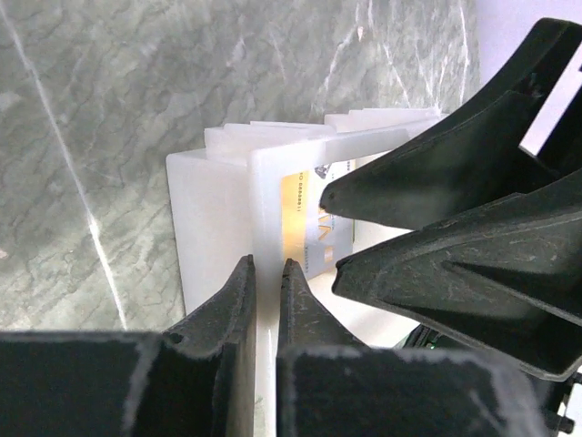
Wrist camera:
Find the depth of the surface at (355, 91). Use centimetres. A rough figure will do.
28
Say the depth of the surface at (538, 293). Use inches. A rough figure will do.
5
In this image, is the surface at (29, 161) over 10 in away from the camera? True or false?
false
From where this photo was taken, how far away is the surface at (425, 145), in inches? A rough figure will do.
6
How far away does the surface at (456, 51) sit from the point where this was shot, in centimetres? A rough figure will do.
38
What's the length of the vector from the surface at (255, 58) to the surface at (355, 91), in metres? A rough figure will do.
0.09
